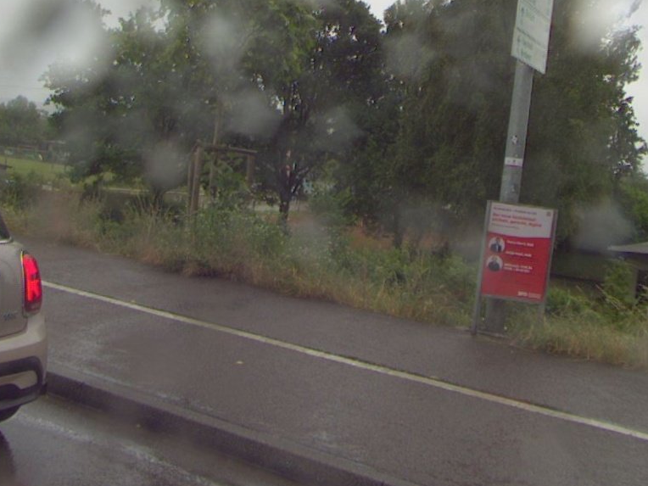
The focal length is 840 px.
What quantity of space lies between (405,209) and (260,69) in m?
29.6

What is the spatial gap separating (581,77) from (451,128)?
6.54 metres

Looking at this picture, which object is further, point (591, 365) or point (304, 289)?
point (304, 289)

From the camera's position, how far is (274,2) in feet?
35.3

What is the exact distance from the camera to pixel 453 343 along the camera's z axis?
25.5ft

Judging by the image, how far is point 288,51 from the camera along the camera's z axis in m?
10.7

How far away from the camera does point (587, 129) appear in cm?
3603

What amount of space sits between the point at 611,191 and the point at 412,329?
4228 cm

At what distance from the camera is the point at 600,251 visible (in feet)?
184

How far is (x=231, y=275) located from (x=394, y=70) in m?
30.4

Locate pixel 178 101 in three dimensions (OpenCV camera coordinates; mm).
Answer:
(-7459, -6967, 42069)

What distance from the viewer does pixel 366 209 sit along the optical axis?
1542 inches

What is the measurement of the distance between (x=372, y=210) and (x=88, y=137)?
1471 centimetres

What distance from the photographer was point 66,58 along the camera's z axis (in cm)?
4328

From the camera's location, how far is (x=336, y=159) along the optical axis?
128 ft

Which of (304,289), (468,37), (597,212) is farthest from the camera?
(597,212)

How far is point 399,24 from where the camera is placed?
33.4 metres

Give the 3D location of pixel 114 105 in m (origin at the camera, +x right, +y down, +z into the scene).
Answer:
(-10.87, -6.84, 42.45)

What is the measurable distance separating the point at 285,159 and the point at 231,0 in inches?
1276

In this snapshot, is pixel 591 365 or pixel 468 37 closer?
pixel 591 365

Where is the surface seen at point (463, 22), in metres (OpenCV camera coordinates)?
(5.29, -8.07, 31.72)

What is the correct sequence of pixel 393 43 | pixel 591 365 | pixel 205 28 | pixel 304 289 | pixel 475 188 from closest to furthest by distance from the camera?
1. pixel 591 365
2. pixel 304 289
3. pixel 205 28
4. pixel 475 188
5. pixel 393 43

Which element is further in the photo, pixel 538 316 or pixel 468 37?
pixel 468 37
